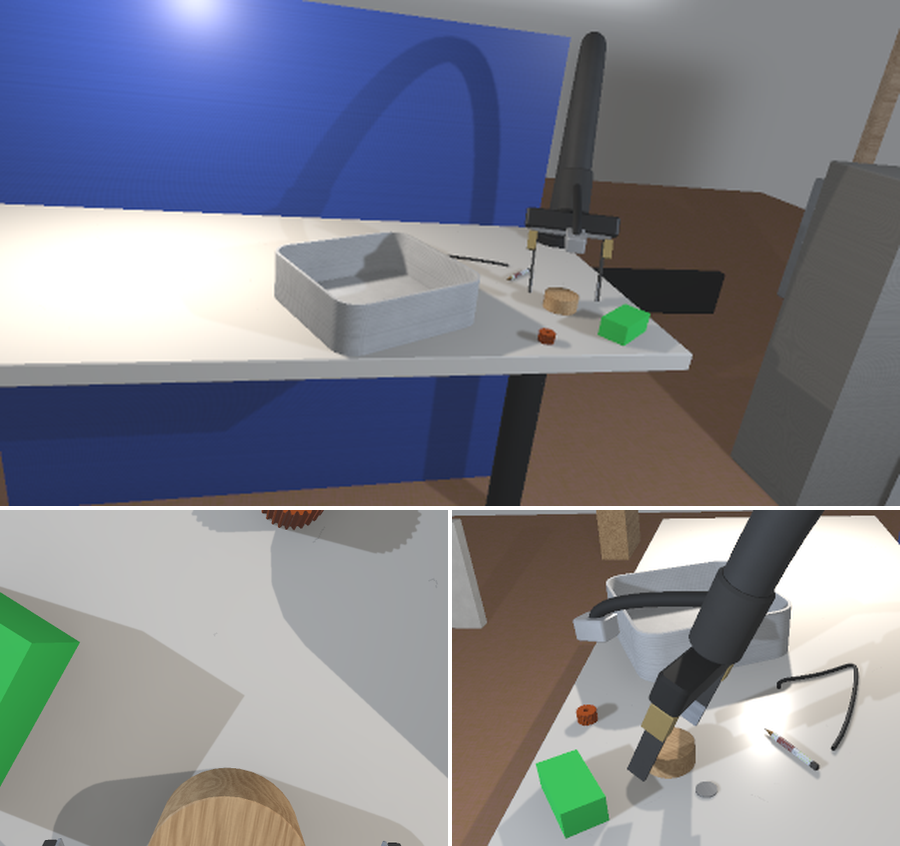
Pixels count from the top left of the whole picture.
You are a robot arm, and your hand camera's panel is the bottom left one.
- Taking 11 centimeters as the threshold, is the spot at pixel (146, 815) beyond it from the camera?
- yes
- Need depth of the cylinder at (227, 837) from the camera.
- 11.2 centimeters
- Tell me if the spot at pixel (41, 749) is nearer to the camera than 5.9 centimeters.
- no
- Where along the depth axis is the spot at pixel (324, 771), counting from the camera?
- 13.5 centimeters
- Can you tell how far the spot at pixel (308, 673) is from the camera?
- 13.1 centimeters
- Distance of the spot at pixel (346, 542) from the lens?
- 12.5 centimeters
